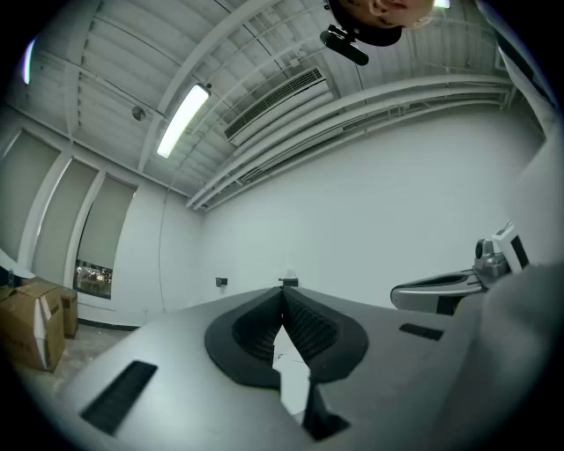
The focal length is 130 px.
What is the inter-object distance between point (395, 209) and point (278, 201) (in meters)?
1.276

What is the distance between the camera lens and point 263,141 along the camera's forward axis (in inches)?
54.55

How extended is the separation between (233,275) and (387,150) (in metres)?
2.409

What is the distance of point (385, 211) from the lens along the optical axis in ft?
3.127

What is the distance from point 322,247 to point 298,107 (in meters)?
1.486

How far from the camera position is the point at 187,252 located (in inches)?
92.71

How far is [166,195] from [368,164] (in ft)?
11.339

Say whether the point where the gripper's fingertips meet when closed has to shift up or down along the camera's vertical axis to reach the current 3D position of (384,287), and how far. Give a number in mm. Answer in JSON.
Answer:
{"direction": "down", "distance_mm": 431}

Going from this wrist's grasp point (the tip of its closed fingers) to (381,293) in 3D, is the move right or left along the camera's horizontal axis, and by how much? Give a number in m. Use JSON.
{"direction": "right", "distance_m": 0.747}

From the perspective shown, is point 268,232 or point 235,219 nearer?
point 268,232

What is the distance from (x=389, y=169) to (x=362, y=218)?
571 mm

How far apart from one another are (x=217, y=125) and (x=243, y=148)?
0.524m

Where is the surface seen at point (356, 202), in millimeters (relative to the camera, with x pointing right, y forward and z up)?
(701, 1129, 197)

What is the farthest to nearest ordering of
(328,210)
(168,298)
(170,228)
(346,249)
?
(170,228) → (168,298) → (328,210) → (346,249)

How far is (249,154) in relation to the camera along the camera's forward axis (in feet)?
4.984

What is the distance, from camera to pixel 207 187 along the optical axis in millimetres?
2052

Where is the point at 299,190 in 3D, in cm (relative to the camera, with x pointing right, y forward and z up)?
(21.8, 154.9, 39.0)

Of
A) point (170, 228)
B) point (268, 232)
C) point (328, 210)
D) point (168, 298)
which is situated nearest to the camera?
point (328, 210)

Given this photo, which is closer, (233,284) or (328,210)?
(328,210)

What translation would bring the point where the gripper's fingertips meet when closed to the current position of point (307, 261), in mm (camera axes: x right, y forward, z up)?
(242, 1116, -308)

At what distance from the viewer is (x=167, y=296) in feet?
5.870

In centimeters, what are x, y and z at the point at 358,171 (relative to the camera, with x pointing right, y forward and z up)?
(79.0, 119.6, 53.3)

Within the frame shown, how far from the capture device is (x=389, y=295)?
753 millimetres

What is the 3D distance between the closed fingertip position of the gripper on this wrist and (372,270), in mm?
1094

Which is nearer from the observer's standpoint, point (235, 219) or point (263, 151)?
point (263, 151)

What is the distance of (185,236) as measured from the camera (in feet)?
7.933

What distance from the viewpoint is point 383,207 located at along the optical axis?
0.973m
